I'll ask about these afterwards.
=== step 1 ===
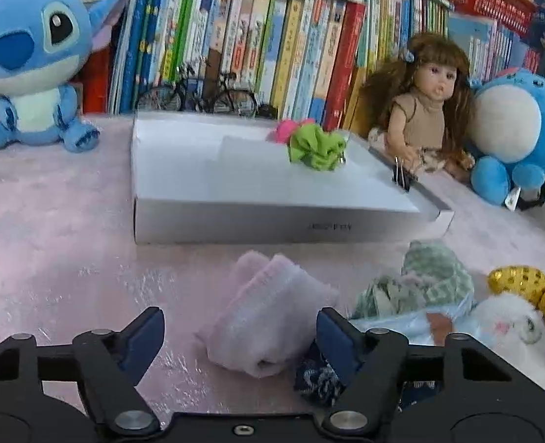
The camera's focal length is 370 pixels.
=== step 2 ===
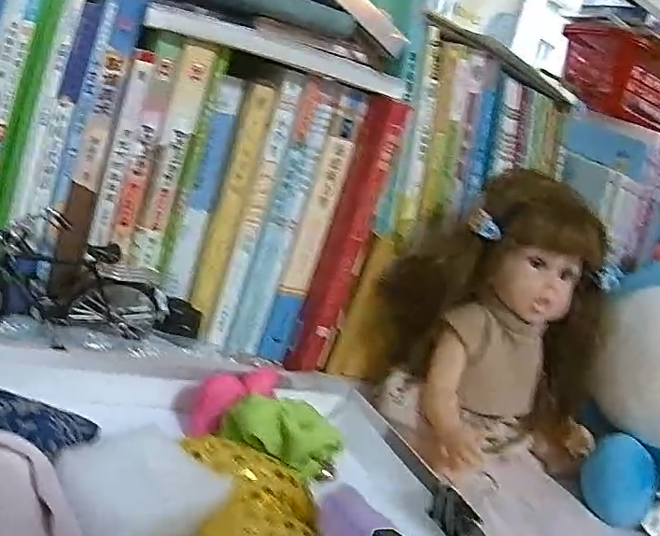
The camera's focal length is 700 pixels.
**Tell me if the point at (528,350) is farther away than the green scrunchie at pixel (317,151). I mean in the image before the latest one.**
nope

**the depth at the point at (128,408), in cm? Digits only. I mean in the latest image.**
40.0

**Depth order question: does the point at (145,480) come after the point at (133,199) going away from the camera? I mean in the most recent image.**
nope

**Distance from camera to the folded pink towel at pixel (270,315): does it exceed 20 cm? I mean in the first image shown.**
nope

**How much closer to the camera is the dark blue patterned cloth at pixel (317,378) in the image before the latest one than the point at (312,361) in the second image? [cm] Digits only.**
40.2

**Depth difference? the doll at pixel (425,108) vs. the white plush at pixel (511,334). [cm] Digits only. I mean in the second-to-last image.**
33.9

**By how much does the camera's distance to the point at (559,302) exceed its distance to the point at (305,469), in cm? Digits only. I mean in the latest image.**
14.6

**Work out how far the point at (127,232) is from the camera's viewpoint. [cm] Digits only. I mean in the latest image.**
49.4

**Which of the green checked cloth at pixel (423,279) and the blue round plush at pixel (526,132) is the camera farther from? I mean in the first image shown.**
blue round plush

